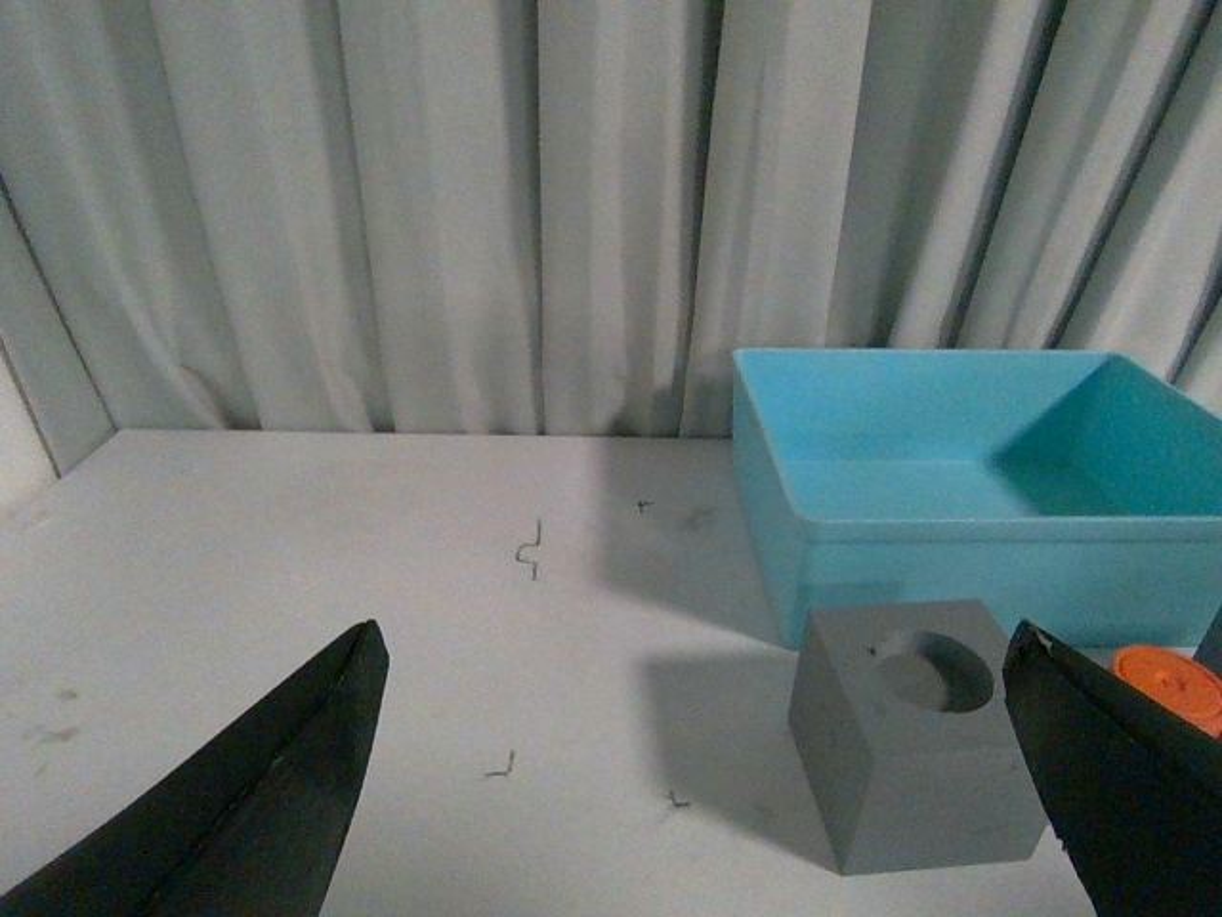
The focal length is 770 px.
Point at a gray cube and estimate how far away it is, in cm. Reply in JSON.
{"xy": [902, 730], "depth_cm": 30.8}
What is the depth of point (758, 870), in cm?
34.4
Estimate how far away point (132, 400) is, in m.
0.670
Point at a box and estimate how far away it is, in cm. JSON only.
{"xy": [1041, 486], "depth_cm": 61.9}
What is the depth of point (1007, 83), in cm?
51.9
